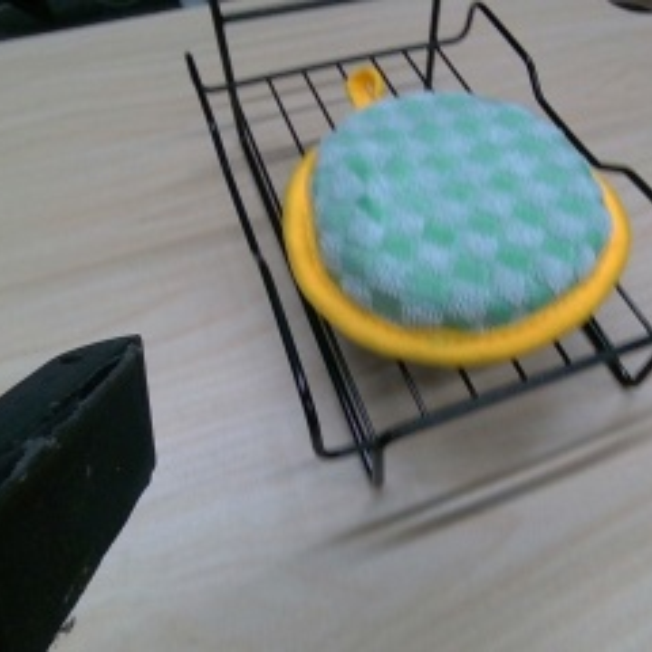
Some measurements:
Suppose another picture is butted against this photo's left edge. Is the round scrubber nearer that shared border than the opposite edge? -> No
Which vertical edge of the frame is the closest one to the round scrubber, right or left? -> Right
